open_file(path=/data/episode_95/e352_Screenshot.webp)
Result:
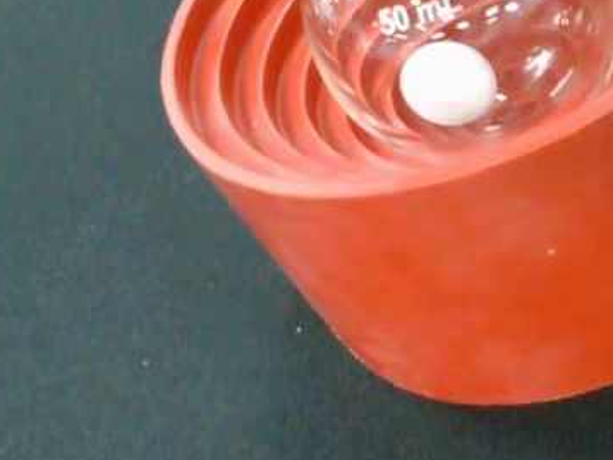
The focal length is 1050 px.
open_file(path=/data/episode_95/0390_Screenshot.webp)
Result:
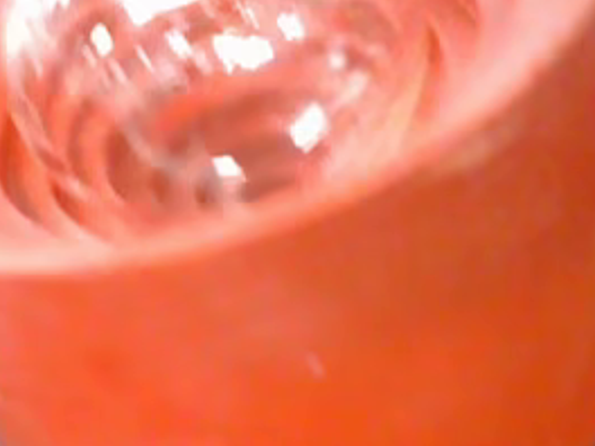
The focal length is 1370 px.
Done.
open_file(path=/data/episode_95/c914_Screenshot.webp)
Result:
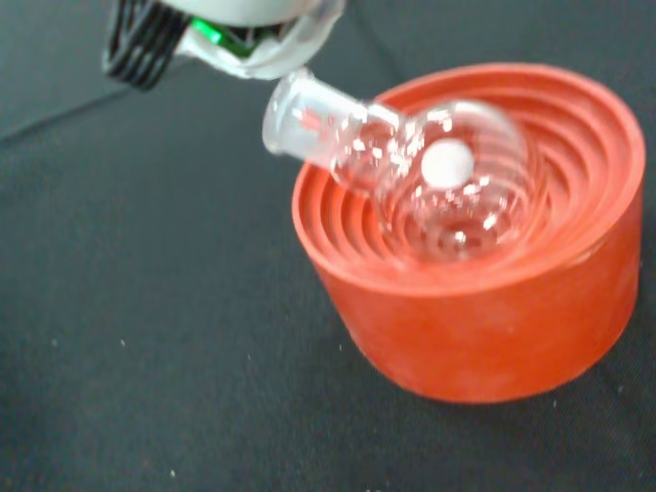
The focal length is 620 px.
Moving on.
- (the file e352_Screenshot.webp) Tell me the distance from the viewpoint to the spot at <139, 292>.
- 21.5 centimetres
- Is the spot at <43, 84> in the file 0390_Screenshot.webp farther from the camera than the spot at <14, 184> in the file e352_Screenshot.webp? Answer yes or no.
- no
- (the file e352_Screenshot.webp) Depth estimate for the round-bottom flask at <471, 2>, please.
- 14.6 centimetres
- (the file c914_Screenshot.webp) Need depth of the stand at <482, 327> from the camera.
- 15.1 centimetres
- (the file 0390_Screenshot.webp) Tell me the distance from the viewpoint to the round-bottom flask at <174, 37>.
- 14.7 centimetres
